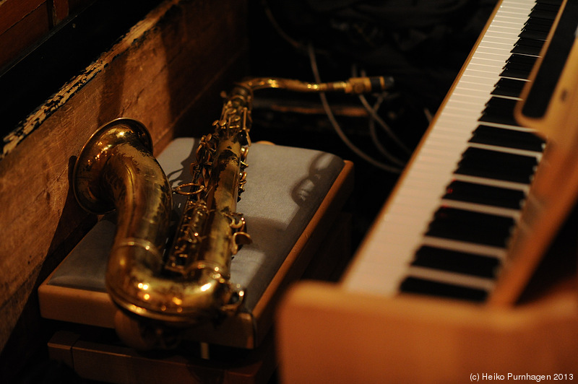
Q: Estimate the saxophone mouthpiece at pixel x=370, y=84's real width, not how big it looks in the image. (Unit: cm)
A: I'd say 2.7 cm.
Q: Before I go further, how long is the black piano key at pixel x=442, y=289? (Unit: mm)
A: About 100 mm, I think.
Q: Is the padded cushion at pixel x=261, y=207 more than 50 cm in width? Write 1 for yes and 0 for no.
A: 0
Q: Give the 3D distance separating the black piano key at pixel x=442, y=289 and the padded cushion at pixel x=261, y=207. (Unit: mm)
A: I'd say 423 mm.
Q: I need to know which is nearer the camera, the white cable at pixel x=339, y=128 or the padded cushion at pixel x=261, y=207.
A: The padded cushion is nearer.
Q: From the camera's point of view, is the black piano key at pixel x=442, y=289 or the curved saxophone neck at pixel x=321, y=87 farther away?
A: Probably the curved saxophone neck.
